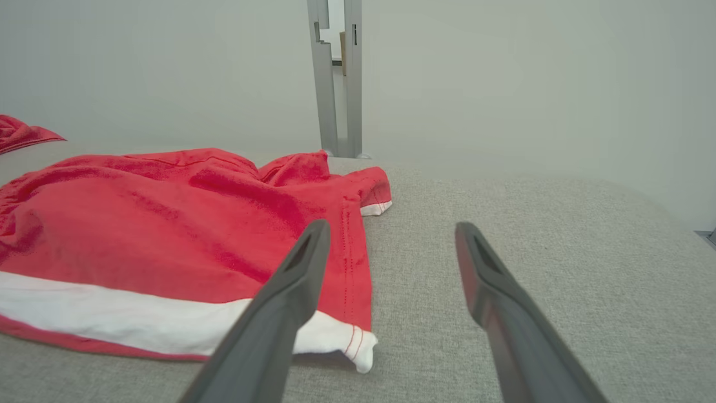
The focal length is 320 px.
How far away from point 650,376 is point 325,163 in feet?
1.002

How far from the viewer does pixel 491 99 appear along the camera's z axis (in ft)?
2.057

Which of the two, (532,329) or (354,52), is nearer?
(532,329)

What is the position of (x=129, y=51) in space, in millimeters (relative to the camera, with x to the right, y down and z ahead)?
(-484, -318, 692)

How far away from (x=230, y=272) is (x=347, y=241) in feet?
0.275

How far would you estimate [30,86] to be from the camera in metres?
0.773

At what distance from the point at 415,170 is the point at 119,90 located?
73.8cm

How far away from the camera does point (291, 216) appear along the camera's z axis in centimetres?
25.9

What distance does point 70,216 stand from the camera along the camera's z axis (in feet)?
0.723

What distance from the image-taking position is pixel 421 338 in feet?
0.652

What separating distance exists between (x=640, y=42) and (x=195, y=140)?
37.45 inches

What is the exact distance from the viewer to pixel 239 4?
0.611 m

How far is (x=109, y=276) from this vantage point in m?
0.208

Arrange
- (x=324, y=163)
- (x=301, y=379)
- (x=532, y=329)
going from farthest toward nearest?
(x=324, y=163)
(x=301, y=379)
(x=532, y=329)

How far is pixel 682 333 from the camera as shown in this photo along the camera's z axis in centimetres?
19.7

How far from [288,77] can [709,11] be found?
791 millimetres

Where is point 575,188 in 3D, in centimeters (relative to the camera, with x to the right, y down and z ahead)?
(26.3, -1.5, 36.5)

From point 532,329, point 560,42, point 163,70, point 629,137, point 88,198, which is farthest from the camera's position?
point 163,70

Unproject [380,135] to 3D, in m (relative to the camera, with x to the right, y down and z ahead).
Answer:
(0.051, -0.146, 0.707)

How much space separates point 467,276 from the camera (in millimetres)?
88

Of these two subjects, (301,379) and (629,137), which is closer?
(301,379)

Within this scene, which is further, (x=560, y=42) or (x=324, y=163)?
(x=560, y=42)

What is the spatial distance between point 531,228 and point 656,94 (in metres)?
0.562
